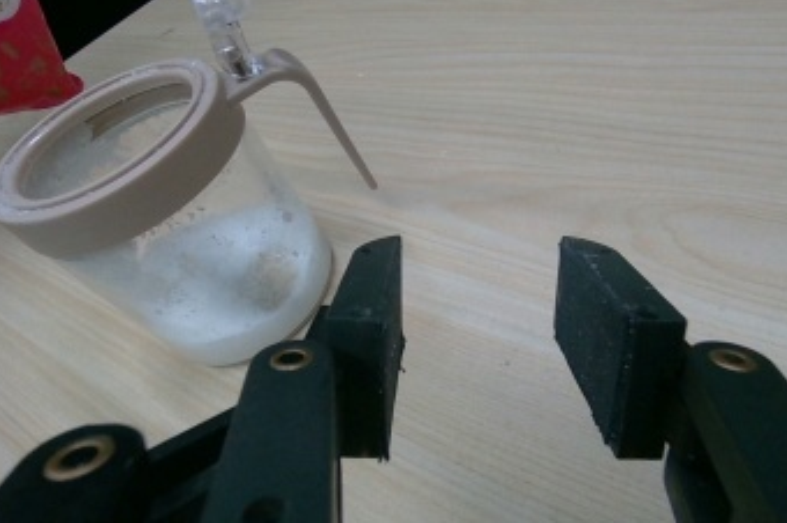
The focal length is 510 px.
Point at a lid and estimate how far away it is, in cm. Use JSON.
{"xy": [84, 158], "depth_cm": 18.2}
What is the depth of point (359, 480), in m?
0.16
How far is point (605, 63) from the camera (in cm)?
26.6
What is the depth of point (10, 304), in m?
0.27
